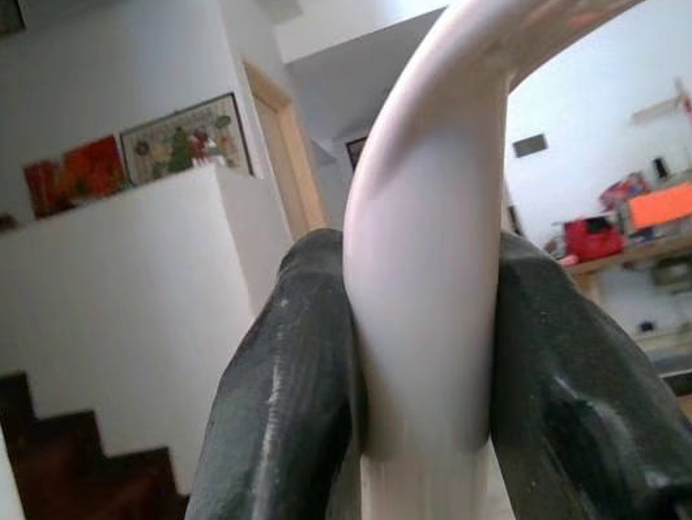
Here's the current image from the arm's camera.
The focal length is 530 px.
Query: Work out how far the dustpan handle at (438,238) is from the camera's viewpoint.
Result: About 64 mm.
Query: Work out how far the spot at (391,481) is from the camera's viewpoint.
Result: About 80 mm.
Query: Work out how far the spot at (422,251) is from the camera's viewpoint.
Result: About 65 mm.
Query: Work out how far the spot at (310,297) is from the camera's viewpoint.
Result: About 67 mm.
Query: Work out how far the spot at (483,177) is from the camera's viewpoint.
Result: About 63 mm.
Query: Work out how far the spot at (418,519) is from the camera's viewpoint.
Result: About 83 mm.
